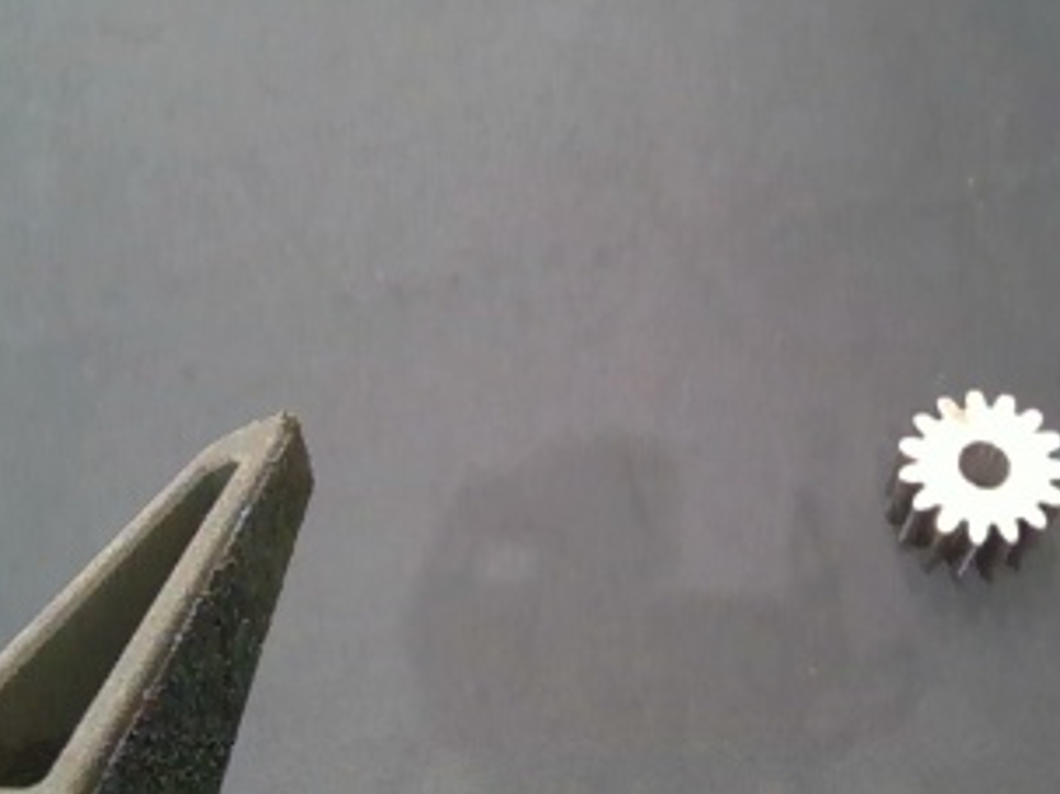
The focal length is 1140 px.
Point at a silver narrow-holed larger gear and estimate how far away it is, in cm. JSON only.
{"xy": [977, 498], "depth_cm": 33.5}
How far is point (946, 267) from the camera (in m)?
0.404
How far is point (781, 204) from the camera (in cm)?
41.8
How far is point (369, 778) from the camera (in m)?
0.338
